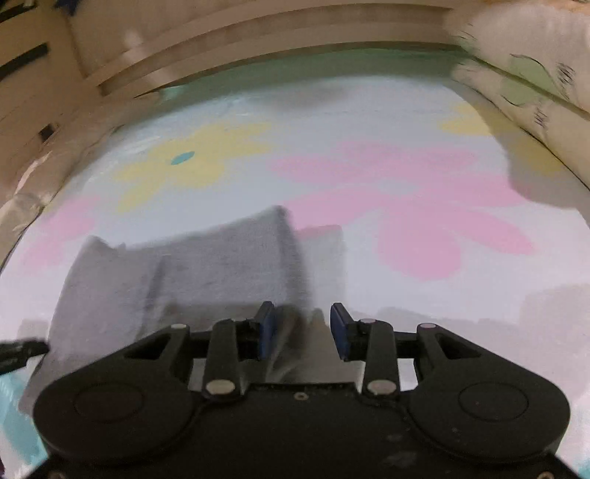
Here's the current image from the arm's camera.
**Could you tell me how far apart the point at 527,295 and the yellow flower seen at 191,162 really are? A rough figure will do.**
19 in.

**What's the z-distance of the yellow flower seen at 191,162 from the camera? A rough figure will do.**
16 in.

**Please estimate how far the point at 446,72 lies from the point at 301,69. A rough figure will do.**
16 in.

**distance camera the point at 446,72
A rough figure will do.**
21 in.

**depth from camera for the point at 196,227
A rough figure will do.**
12 in.

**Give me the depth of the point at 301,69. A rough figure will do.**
27 in.

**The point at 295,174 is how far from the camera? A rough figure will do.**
13 in.

